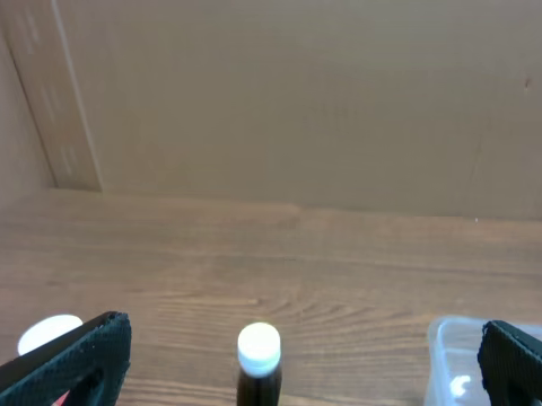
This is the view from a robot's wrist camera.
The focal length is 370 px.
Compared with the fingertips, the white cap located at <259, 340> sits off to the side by 3.1 cm to the left.
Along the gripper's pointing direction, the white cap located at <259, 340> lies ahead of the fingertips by 11.7 cm.
